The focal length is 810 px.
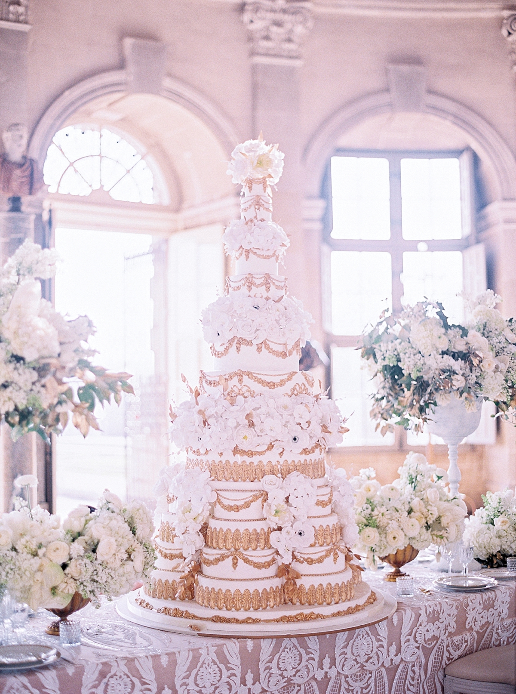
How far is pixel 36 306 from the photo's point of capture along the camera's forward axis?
306 centimetres

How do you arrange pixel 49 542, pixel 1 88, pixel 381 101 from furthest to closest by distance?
pixel 381 101 > pixel 1 88 > pixel 49 542

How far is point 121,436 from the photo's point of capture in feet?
66.0

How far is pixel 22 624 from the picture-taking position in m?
3.27

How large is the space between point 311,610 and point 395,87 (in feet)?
21.7

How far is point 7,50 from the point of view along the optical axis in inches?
289

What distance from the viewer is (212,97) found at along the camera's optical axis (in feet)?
27.0

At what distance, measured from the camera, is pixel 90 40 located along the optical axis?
7836 millimetres

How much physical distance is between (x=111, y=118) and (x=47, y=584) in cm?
666

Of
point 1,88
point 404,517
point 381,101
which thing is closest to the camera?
point 404,517

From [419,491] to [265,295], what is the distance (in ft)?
4.99

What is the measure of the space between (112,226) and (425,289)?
3.79 meters

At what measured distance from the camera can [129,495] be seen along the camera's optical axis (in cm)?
894

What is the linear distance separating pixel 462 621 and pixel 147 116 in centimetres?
643

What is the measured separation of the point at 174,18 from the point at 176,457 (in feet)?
14.6

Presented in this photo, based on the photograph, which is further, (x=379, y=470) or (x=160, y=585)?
(x=379, y=470)

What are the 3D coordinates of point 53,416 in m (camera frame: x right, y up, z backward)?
(-0.79, -0.27, -3.13)

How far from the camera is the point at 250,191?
4.20 meters

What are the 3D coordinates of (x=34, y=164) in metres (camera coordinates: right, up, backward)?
(-2.03, 1.65, -7.30)

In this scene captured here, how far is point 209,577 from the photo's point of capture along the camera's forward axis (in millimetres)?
3721

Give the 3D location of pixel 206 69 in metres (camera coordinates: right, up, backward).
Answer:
(-0.53, 2.85, -8.25)

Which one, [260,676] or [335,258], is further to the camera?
[335,258]

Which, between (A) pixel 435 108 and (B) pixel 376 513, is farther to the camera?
(A) pixel 435 108
